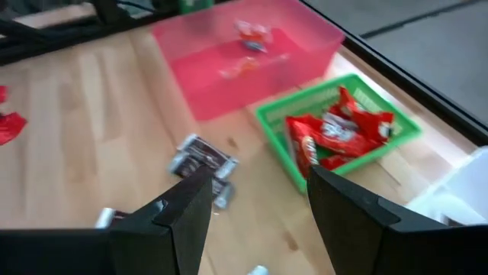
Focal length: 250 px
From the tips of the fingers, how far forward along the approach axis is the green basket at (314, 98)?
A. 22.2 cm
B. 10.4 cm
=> A
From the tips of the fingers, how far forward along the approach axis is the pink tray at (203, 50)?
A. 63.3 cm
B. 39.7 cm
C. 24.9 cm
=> B
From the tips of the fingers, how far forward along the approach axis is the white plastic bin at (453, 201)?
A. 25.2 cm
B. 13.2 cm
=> B
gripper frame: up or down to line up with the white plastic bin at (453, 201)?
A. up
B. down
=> B
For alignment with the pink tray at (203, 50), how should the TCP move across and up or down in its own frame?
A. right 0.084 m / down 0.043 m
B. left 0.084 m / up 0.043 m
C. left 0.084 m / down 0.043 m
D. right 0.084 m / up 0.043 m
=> B
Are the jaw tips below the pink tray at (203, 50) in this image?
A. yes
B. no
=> A
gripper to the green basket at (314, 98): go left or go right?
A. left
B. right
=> B
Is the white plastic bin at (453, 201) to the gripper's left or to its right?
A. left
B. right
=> B
